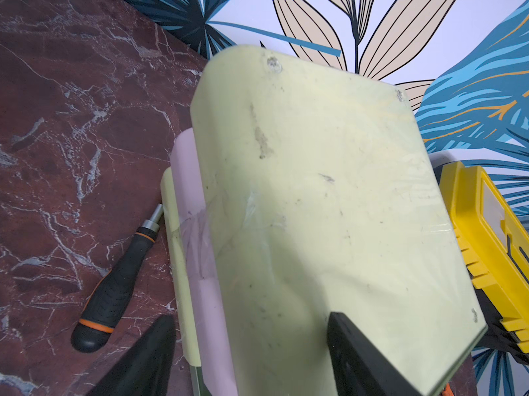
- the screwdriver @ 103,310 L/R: Left
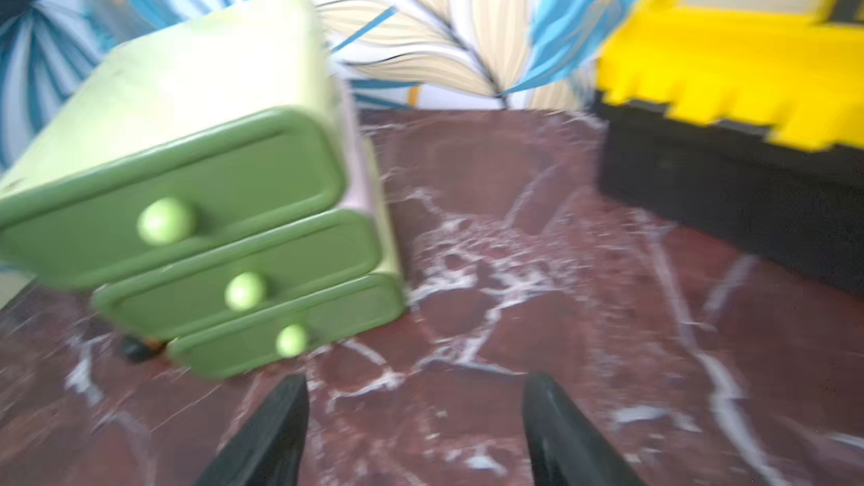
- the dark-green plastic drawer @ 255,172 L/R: Left
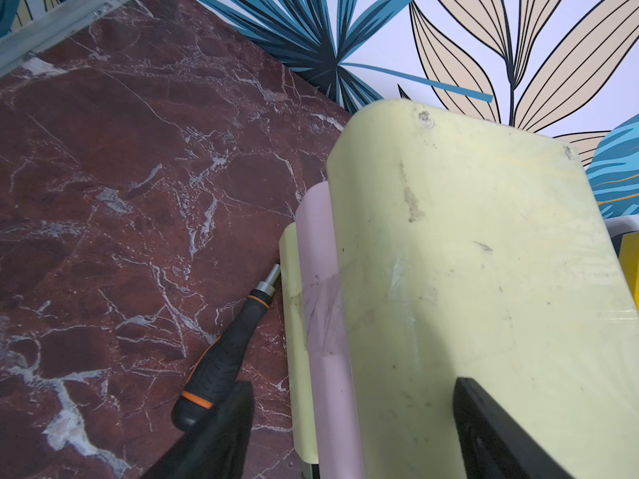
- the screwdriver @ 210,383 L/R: Left
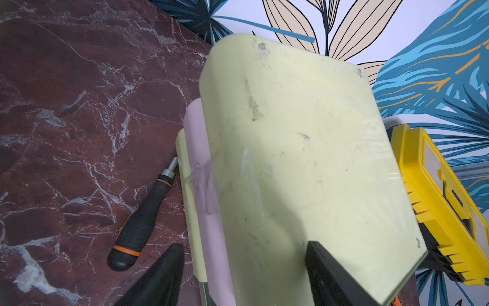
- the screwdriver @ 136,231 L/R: Left
